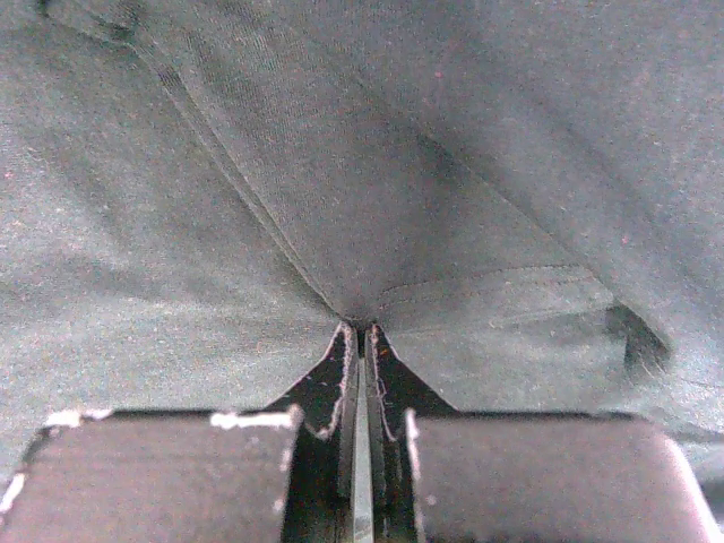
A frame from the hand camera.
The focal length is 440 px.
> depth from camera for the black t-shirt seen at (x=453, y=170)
0.129 metres, roughly.
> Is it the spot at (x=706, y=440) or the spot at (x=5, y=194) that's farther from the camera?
The more distant is the spot at (x=706, y=440).
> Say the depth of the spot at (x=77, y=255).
About 0.128 metres from the camera.
